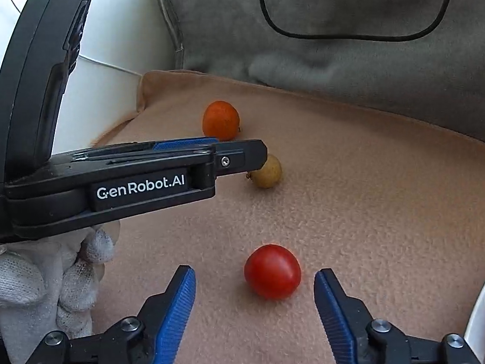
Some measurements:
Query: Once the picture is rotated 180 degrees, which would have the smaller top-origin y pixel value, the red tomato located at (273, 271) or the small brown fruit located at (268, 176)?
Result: The red tomato.
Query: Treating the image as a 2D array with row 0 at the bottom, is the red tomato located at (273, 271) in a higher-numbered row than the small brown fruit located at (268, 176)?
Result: No.
